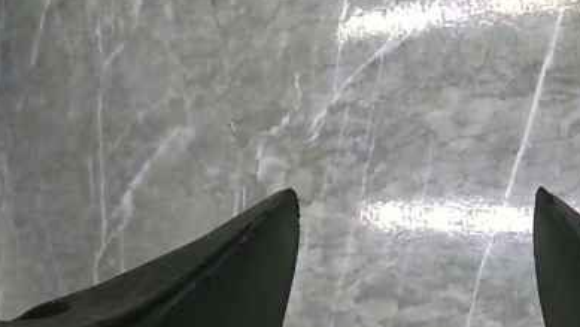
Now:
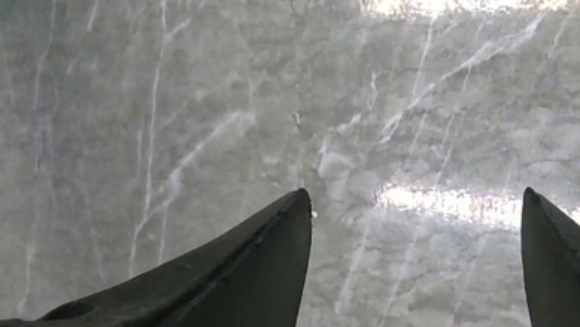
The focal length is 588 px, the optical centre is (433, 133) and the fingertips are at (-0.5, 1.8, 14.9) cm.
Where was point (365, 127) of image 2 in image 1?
[295, 127]
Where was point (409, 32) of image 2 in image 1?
[323, 29]
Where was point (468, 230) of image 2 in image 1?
[400, 215]
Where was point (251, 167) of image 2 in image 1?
[195, 181]
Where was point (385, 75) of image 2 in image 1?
[307, 74]
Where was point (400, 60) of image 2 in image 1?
[318, 58]
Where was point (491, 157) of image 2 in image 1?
[411, 141]
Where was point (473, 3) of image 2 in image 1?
out of view
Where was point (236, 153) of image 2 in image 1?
[180, 168]
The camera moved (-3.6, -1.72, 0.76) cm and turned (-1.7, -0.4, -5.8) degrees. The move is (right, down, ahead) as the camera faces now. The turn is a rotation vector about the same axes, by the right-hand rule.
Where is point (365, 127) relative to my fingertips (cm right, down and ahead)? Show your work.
Same point in image 1: (295, 127)
Lens distortion: small
With the camera's turn undone = (295, 127) rotated by (1.7, 0.4, 5.8) degrees = (301, 96)
Shift in x = 301 - 365 = -64 px
Pixels from centre = 301 - 433 = -132 px
Depth = (focal length * move right - pixels from centre * move ahead) / shift = (588 * (-3.6) - (-132) * 0.76) / (-64) = (-2116.8 - (-100.32)) / (-64) = -2016.48 / (-64) = 31.5 cm
Right of the camera = (x - centre x) * depth / focal length = (365 - 433) * 31.5 / 588 = -3.6 cm
Down from the camera = (y - centre y) * depth / focal length = (127 - 133) * 31.5 / 588 = -0.3 cm
Offset = (right, down, depth) - fingertips = (-3.6, -0.3, 31.5) - (-0.5, 1.8, 14.9) = (-3.1, -2.1, 16.6) cm
If I closed now, would that point be between the fingertips? no
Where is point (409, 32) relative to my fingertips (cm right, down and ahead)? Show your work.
Same point in image 1: (323, 29)
Lens distortion: small
With the camera's turn undone = (323, 29) rotated by (1.7, 0.4, 5.8) degrees = (339, 1)
Shift in x = 339 - 409 = -70 px
Pixels from centre = 339 - 433 = -94 px
Depth = (focal length * move right - pixels from centre * move ahead) / shift = (588 * (-3.6) - (-94) * 0.76) / (-70) = (-2116.8 - (-71.44)) / (-70) = -2045.36 / (-70) = 29.2 cm
Right of the camera = (x - centre x) * depth / focal length = (409 - 433) * 29.2 / 588 = -1.2 cm
Down from the camera = (y - centre y) * depth / focal length = (32 - 133) * 29.2 / 588 = -5.0 cm
Offset = (right, down, depth) - fingertips = (-1.2, -5.0, 29.2) - (-0.5, 1.8, 14.9) = (-0.7, -6.8, 14.3) cm
If I closed now, would that point be between the fingertips? no
